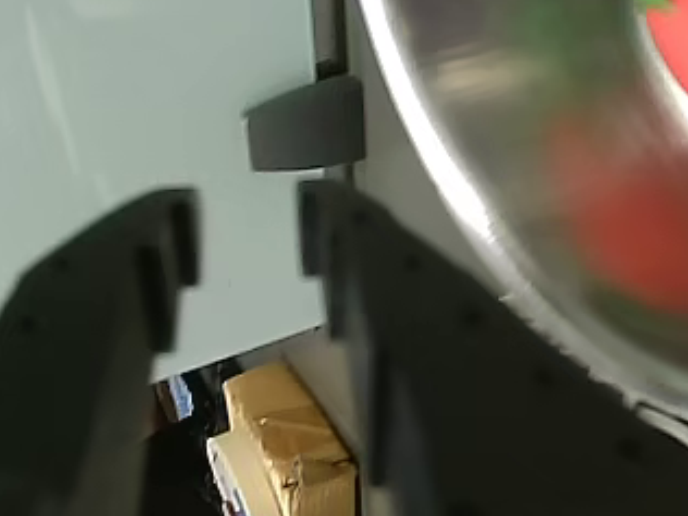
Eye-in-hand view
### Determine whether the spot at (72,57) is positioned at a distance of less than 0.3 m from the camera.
Nope

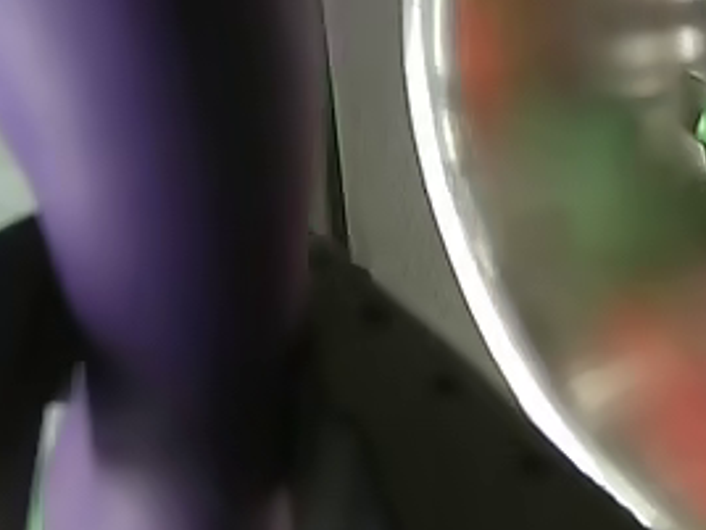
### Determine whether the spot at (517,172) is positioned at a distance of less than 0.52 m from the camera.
Yep

